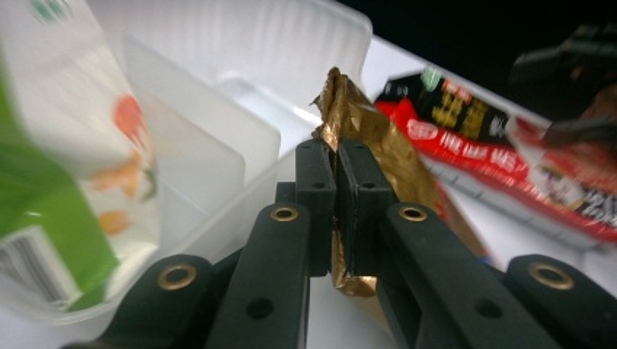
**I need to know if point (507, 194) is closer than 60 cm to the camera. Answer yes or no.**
yes

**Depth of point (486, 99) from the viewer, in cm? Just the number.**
34

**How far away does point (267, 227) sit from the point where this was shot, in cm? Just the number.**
7

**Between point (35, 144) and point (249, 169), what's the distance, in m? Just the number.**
0.10

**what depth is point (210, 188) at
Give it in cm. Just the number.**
17

